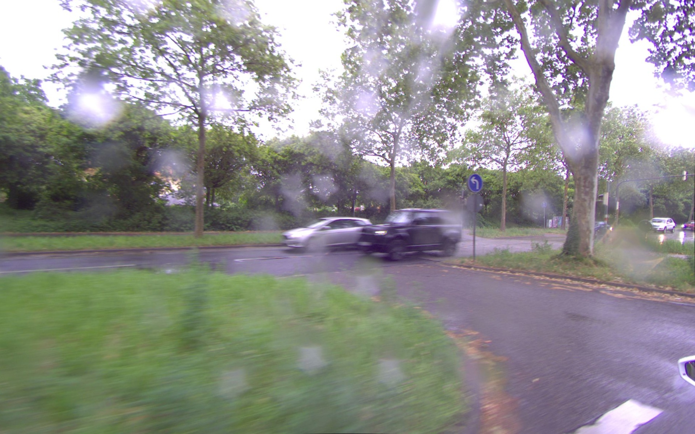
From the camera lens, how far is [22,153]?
67.1 ft

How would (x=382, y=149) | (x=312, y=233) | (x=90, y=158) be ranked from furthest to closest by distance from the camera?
(x=382, y=149) → (x=90, y=158) → (x=312, y=233)

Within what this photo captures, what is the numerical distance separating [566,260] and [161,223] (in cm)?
2043

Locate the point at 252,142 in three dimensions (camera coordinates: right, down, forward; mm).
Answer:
(-5831, -4408, 21231)

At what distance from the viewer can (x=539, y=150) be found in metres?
32.9

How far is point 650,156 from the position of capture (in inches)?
1563

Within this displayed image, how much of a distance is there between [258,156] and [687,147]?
188 feet

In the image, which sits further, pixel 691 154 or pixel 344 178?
pixel 691 154

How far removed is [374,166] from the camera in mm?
29250

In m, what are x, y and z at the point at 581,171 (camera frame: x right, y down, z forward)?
(6.70, -1.34, 10.31)

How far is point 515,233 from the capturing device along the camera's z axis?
28.3 m

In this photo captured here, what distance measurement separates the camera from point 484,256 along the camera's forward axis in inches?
458

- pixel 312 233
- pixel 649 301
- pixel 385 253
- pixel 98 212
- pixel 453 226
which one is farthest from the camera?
pixel 98 212

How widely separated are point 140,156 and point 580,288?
849 inches

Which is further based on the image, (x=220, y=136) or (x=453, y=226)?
(x=220, y=136)

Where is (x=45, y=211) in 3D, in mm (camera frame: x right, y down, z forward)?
(-16372, -450, 19118)

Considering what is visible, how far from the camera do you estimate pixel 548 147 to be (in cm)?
2848

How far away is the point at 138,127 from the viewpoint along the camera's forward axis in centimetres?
2012

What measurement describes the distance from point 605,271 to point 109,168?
21703 millimetres

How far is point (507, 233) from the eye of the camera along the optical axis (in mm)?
27933

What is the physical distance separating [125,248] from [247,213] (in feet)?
32.2

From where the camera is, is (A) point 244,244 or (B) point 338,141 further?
(B) point 338,141

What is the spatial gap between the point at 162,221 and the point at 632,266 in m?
22.3
